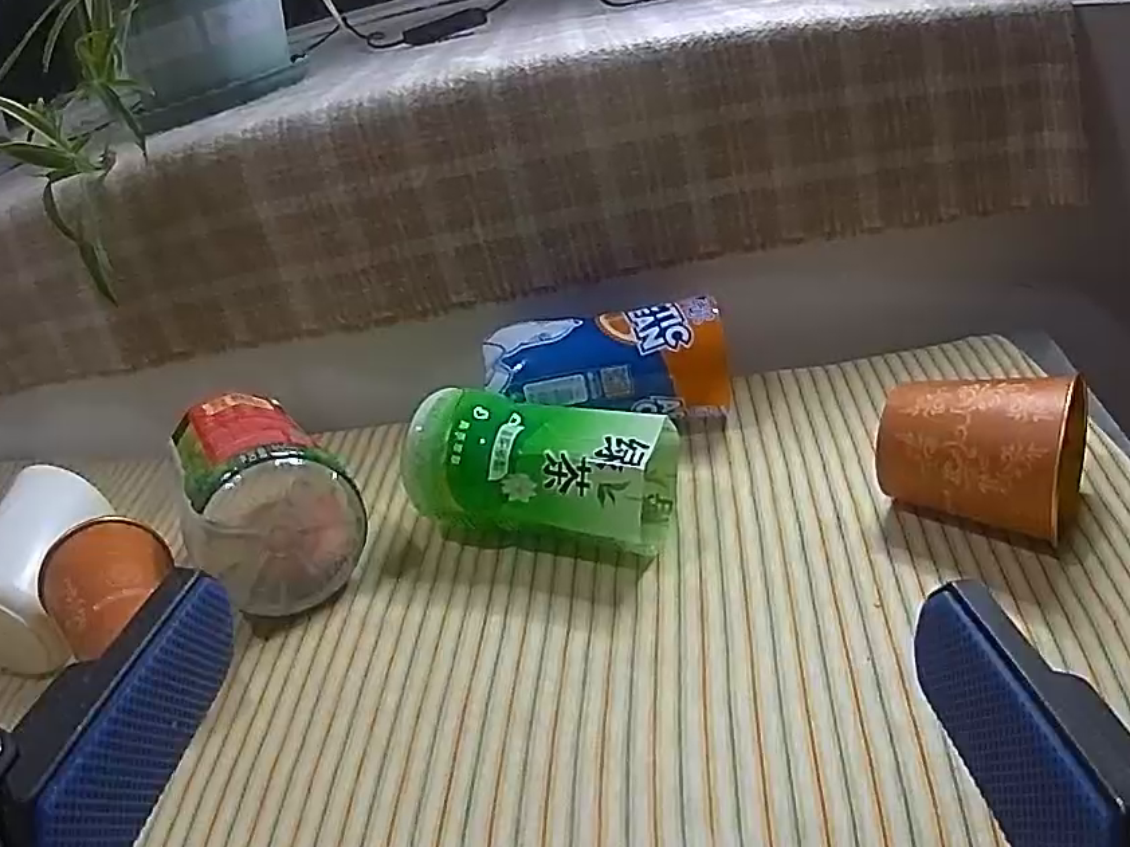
Is the x-value of the green tea bottle at pixel 490,465 larger than that of the orange cup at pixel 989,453 in the image?
A. yes B. no
B.
Suppose the picture is spun 180°: on which side of the green tea bottle at pixel 490,465 does the orange cup land, left or right?
A. left B. right
A.
